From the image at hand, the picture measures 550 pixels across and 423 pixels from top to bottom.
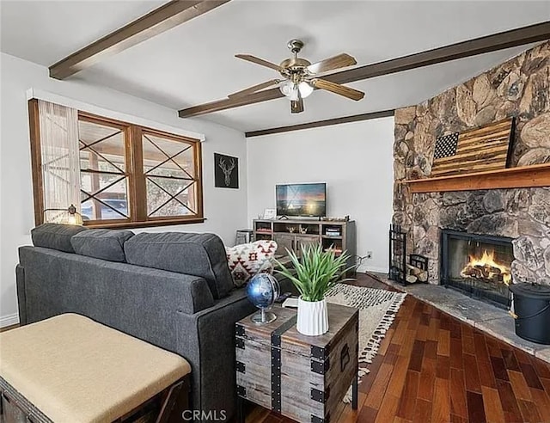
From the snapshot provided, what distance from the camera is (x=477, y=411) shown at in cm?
170

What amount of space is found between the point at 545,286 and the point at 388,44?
7.98ft

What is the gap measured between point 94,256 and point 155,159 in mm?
2848

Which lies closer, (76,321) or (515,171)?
(76,321)

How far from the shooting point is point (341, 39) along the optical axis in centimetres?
263

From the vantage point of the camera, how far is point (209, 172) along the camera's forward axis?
5.35 meters

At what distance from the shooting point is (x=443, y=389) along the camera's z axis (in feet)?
6.18

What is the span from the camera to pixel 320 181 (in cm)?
543

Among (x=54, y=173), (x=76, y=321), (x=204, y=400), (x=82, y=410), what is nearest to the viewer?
(x=82, y=410)

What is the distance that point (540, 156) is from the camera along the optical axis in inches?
104

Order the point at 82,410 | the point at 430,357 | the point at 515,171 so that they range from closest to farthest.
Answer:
the point at 82,410 < the point at 430,357 < the point at 515,171

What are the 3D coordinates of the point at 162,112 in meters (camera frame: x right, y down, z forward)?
(-1.63, -1.44, 4.48)

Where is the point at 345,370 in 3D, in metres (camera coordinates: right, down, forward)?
(0.35, 0.80, 1.54)

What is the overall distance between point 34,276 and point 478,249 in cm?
432

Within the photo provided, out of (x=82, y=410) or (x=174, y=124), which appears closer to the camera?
(x=82, y=410)

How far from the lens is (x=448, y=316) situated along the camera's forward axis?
10.1ft

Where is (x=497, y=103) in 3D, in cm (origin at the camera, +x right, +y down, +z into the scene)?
(224, -109, 312)

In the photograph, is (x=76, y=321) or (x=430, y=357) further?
(x=430, y=357)

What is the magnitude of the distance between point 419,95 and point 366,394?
358 centimetres

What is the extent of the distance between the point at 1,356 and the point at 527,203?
12.8ft

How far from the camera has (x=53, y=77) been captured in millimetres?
3211

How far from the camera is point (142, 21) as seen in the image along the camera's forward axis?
7.51 feet

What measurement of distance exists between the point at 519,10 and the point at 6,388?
12.3 feet
